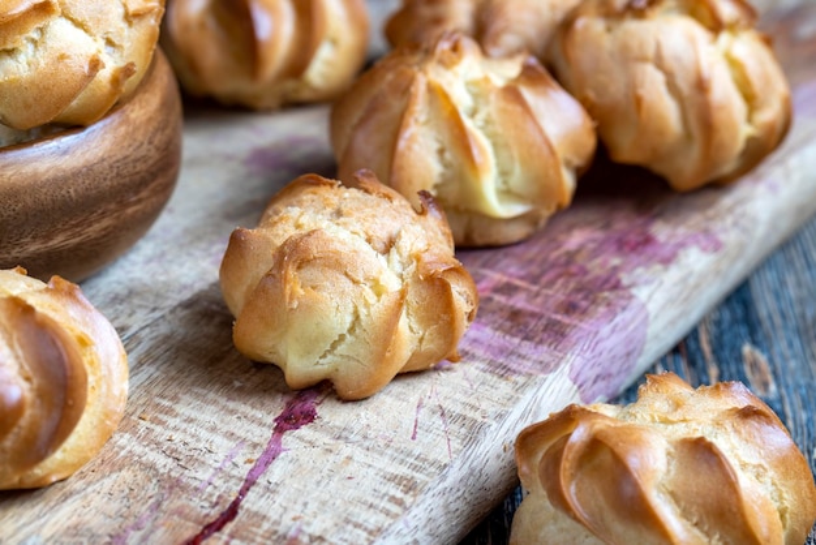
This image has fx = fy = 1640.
Input: Camera distance of the golden brown pastry near (467, 137)? Answer in millimetres.
Output: 330 millimeters.
Input: What's the depth of the spot at (566, 343) in this frame? Answer in millimetres.
Output: 313 millimeters.
Input: What's the z-distance of the spot at (559, 381) from the camera? Answer in millimetres.
Output: 305 millimeters.
Input: Depth reading at the spot at (114, 385)? Answer in millimetres.
Output: 277 millimeters.
